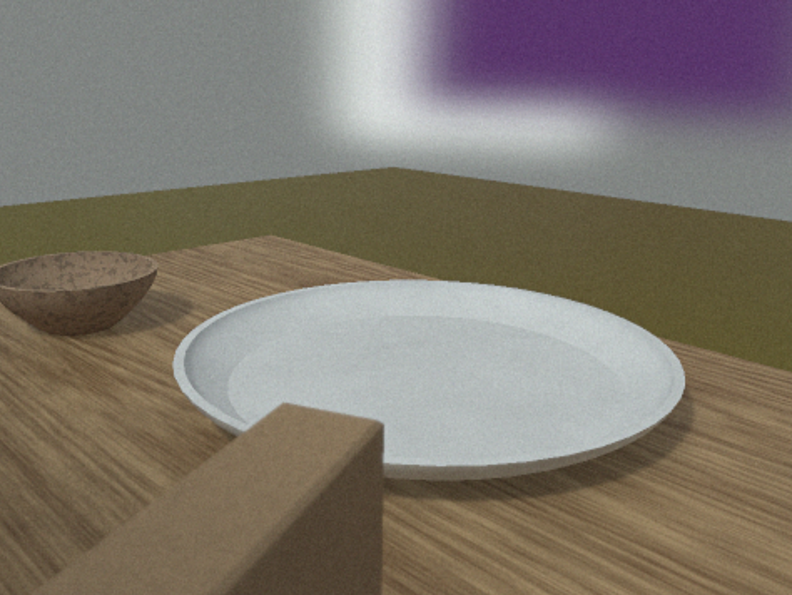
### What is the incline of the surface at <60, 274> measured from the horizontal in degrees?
57

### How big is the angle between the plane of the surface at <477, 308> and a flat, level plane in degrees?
34

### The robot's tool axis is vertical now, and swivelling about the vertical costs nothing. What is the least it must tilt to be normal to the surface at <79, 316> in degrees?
50

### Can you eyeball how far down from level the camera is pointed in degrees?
17

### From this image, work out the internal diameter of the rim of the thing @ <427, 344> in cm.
24

